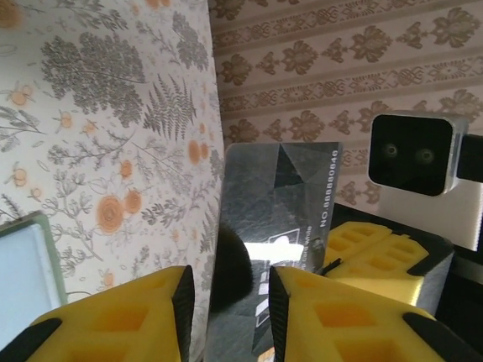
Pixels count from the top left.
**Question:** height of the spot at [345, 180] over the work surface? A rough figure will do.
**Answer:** About 224 millimeters.

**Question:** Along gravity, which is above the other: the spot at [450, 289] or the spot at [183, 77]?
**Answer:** The spot at [450, 289].

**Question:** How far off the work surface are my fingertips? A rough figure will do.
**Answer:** About 205 millimeters.

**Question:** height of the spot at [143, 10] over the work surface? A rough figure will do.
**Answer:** About 0 millimeters.

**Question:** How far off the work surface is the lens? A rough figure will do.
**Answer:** About 240 millimeters.

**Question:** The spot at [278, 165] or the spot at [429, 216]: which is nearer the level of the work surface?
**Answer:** The spot at [278, 165].

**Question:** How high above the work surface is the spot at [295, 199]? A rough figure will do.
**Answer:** About 223 millimeters.

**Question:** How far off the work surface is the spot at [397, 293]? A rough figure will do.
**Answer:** About 251 millimeters.

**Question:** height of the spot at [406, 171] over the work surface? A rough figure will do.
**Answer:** About 267 millimeters.

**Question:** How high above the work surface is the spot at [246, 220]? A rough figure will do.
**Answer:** About 212 millimeters.

